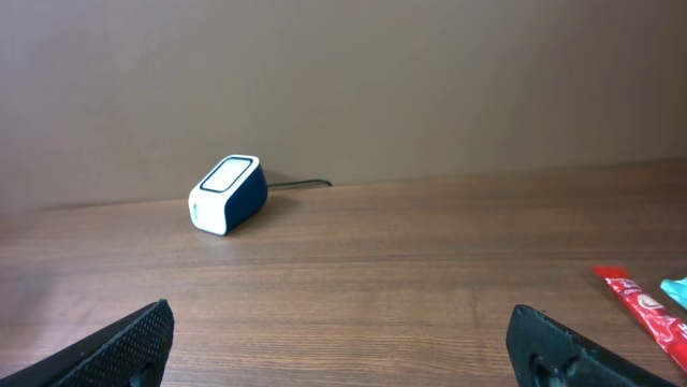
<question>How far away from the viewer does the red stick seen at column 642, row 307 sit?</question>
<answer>That's 29.3cm.</answer>
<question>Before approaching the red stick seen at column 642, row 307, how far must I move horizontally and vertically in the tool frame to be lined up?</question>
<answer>Aligning the claw with the red stick seen at column 642, row 307 in gripper coordinates takes 25.6cm to the right and 14.0cm down.</answer>
